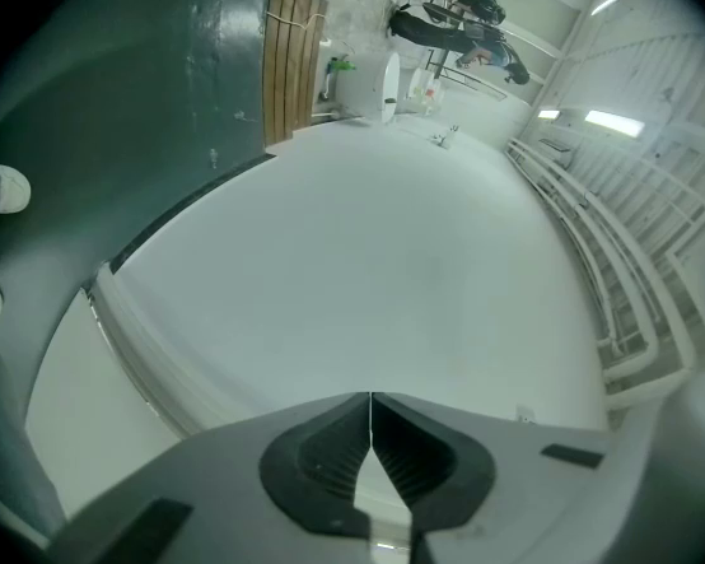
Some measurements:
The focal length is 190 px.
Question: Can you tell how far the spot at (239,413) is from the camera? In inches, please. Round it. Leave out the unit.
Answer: 13

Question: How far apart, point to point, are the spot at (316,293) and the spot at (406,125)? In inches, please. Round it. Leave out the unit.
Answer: 116

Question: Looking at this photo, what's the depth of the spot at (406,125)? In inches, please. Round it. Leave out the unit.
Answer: 88

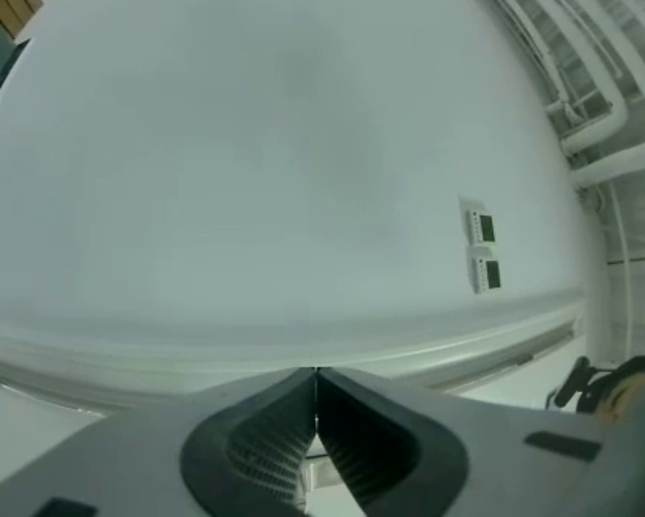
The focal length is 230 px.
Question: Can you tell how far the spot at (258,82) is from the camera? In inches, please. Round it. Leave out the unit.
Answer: 18

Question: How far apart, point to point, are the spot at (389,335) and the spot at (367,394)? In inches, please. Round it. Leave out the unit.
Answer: 15

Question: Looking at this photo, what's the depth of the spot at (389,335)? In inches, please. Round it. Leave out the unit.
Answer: 17

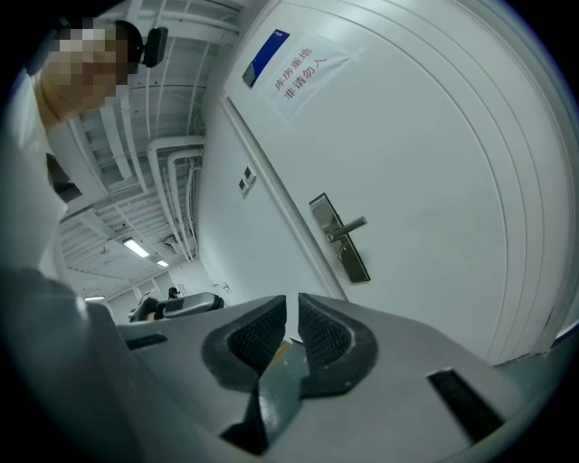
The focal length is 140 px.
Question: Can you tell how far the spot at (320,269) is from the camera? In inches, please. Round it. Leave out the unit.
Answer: 25

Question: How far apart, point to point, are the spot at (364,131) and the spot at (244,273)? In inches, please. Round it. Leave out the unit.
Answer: 65

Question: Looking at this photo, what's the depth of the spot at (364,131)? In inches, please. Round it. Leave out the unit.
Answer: 12

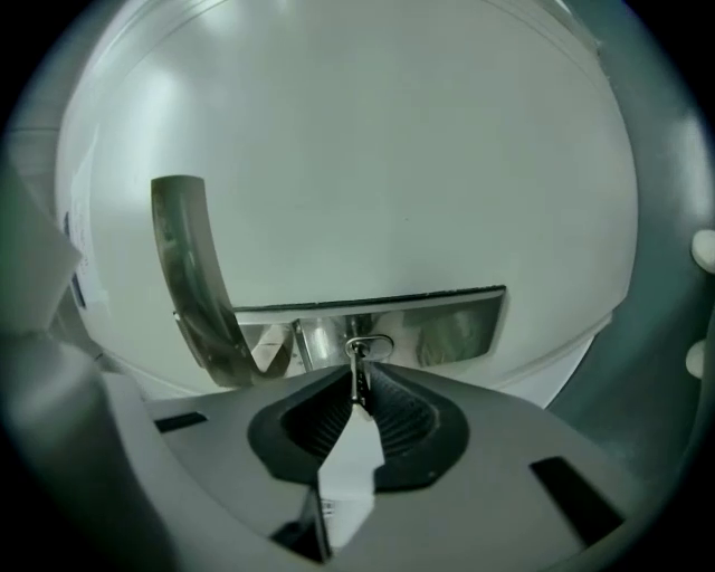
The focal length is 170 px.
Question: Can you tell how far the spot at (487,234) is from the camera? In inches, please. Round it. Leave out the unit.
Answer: 5

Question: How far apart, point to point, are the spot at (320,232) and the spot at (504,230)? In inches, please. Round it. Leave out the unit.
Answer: 6

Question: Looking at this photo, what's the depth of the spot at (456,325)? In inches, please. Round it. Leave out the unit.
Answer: 5

